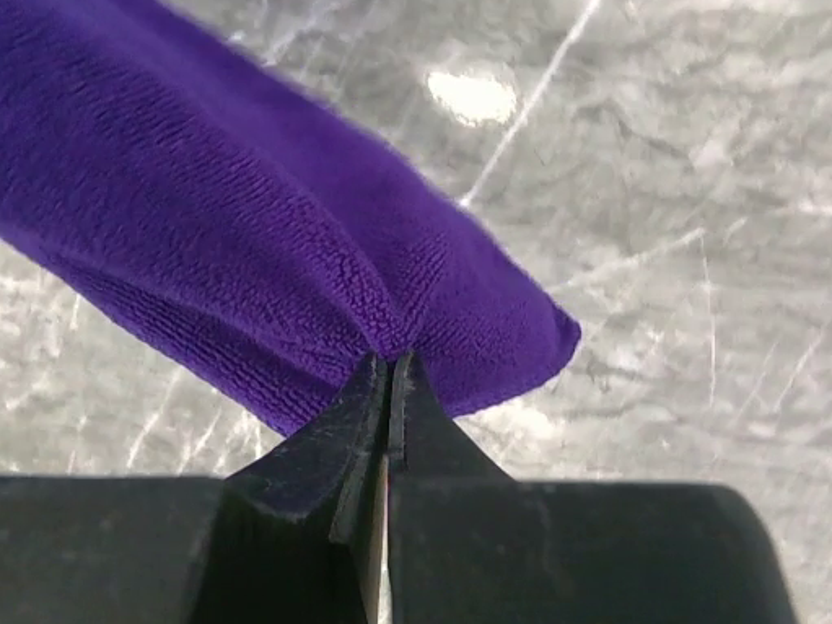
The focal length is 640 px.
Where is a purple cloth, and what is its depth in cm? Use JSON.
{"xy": [246, 232], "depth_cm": 16.0}
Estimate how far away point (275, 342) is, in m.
0.16
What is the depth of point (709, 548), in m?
0.03
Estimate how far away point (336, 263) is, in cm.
15.9
